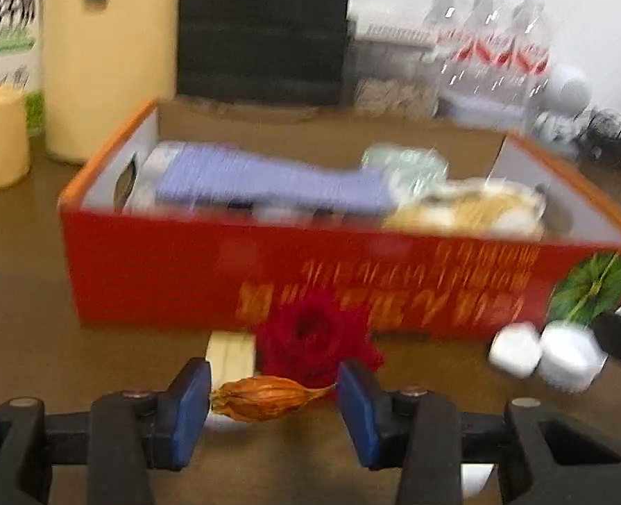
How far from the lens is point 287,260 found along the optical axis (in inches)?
9.42

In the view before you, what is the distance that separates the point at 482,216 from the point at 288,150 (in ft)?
0.723

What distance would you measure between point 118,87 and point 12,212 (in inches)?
6.02

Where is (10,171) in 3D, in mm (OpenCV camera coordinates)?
(-264, -72, 400)

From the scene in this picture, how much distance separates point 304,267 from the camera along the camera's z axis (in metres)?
0.243

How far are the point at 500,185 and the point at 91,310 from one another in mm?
241

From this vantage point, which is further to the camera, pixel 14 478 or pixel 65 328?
pixel 65 328

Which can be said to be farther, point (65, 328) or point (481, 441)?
point (65, 328)

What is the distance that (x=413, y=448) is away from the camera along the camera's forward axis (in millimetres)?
81

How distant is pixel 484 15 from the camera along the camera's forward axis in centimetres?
65.6

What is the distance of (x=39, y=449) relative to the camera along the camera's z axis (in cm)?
8.1

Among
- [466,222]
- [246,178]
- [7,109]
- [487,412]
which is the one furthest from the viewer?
[7,109]

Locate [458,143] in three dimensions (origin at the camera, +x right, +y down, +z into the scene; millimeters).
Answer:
(137, -99, 454)

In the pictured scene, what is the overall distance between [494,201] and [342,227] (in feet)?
0.330

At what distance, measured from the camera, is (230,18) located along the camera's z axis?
21.67 inches

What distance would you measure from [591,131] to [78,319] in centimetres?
76.7

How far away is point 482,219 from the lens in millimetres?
269

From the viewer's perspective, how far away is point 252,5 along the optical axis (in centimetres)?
54.5

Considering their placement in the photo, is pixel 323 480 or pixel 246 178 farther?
pixel 246 178

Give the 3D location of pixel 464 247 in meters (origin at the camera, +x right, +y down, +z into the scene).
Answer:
(0.075, -0.002, 0.244)

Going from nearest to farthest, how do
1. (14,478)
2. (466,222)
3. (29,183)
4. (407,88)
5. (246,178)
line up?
(14,478) < (466,222) < (246,178) < (29,183) < (407,88)

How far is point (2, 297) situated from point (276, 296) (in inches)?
6.52

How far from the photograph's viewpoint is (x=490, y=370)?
0.853 feet
